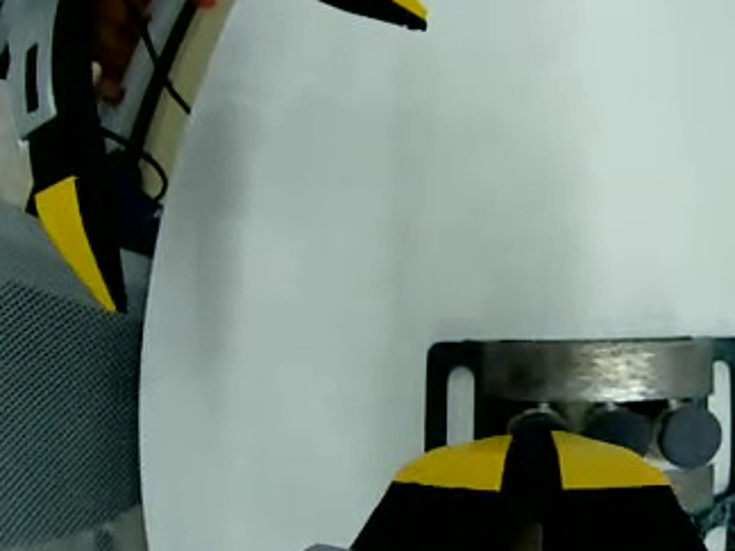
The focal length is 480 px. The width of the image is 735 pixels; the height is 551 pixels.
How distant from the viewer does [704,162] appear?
0.177 metres

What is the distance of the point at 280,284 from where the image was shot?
0.244 meters

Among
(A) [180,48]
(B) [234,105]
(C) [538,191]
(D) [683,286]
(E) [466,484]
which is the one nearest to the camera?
(E) [466,484]

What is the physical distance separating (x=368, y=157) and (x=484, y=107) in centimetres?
6.4

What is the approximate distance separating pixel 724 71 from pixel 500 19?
12.9 centimetres

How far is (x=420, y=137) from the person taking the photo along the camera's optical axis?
0.764 ft

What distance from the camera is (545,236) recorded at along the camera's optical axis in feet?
0.654

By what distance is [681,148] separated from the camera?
0.598 feet

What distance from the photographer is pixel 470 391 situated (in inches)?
7.67

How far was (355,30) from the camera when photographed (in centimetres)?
26.8

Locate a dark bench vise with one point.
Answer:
(477, 382)

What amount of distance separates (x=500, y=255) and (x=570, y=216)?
0.036 m

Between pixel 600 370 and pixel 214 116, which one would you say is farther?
pixel 214 116

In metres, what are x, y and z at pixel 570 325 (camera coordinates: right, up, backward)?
(0.083, -0.022, -0.188)

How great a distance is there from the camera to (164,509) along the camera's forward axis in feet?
0.809

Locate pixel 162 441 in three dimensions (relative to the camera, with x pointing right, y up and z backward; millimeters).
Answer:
(-126, -97, -255)

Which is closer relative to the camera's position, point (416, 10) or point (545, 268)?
point (416, 10)
